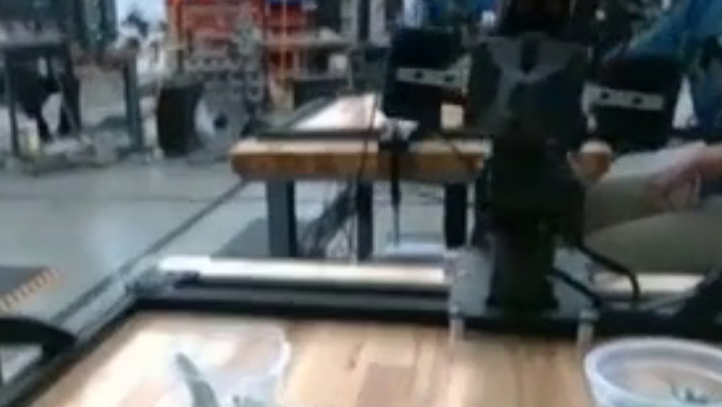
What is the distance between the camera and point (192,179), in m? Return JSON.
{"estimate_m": 5.34}
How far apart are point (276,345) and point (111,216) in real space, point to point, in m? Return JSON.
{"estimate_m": 4.28}
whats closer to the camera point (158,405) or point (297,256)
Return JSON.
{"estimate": "point (158,405)"}
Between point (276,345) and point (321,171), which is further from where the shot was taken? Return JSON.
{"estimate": "point (321,171)"}
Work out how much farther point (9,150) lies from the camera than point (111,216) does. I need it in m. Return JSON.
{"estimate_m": 0.90}
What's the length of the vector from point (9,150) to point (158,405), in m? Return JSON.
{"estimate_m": 5.59}
